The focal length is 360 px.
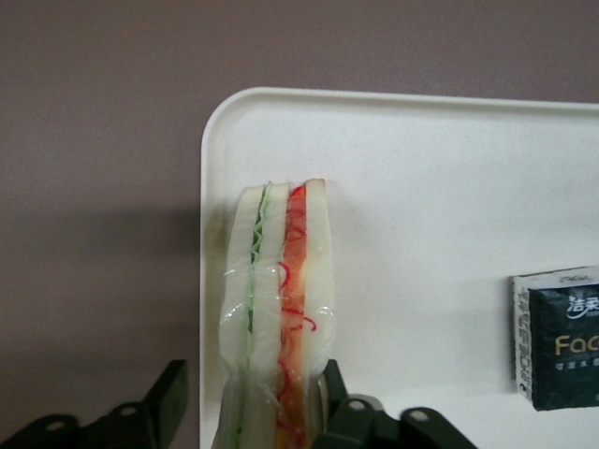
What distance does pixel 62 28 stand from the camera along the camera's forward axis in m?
0.204

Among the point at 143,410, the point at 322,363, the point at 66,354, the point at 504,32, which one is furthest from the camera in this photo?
the point at 66,354

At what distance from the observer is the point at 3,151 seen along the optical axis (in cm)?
21.3

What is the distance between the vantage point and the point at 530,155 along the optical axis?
0.695 feet

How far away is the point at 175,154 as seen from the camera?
21.2cm

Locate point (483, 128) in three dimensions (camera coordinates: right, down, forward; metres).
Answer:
(0.105, -0.059, 0.210)

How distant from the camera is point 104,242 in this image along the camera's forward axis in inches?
8.62

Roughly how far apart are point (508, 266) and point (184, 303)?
0.654 ft

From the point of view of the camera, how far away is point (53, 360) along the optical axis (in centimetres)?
22.8

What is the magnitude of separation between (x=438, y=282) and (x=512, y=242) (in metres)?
0.050

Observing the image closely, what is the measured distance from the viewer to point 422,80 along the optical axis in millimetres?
206

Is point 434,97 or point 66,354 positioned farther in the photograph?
point 66,354

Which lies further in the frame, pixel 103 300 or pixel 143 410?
pixel 103 300

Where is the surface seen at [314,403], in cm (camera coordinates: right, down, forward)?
(0.4, 6.1, 12.6)

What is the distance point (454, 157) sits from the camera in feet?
0.696

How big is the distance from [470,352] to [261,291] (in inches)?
6.22

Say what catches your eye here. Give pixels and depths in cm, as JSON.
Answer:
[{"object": "sandwich", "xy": [280, 299], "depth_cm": 13.7}]

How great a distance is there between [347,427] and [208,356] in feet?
0.485
